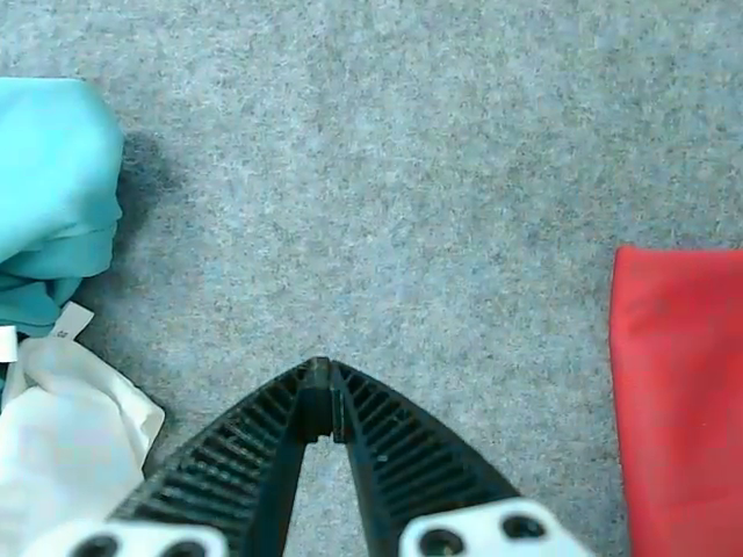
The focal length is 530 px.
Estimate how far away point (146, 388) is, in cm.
24.1
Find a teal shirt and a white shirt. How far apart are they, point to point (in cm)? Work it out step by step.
Teal shirt: at (52, 174), depth ≈ 18.9 cm
White shirt: at (58, 441), depth ≈ 20.0 cm
Offset in the image plane ≈ 9.9 cm
Depth offset = 20.0 − 18.9 = 1.1 cm
Distance = √(offset in the image plane² + depth offset²) = √(9.9² + 1.1²) = 10.0 cm
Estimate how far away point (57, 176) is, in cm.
18.9
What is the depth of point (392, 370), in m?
0.23
